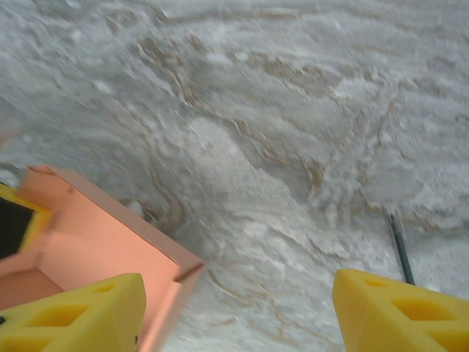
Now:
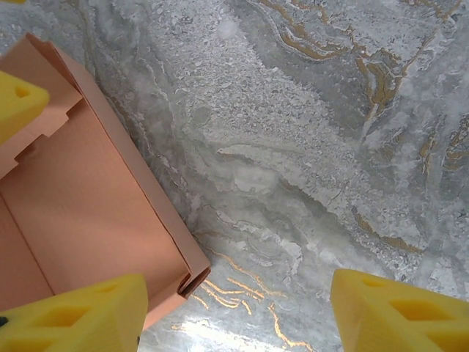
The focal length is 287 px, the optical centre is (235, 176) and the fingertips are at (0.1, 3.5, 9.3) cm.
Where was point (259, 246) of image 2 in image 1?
[261, 266]
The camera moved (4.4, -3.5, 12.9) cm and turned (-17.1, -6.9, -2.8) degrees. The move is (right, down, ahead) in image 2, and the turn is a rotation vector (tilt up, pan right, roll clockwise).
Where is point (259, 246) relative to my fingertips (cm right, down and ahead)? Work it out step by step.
Match in image 1: (261, 266)
Lens distortion: small
Without the rotation = (261, 266) rotated by (17.1, 6.9, 2.8) degrees = (292, 180)
Parallax in y = 180 - 246 = -66 px
Pixels from centre = 180 - 176 = 4 px
Depth = (focal length × move down - pixels from centre × move ahead) / parallax = (287 × (-3.5) - 4 × 12.9) / (-66) = (-1004.5 - 51.6) / (-66) = -1056.1 / (-66) = 16.0 cm
Right of the camera = (x - centre x) × depth / focal length = (259 - 235) × 16.0 / 287 = 1.3 cm
Down from the camera = (y - centre y) × depth / focal length = (246 - 176) × 16.0 / 287 = 3.9 cm
From the fingertips = (right, down, depth) - fingertips = (1.3, 3.9, 16.0) - (0.1, 3.5, 9.3) = (1.2, 0.4, 6.7) cm
Between the fingers? no
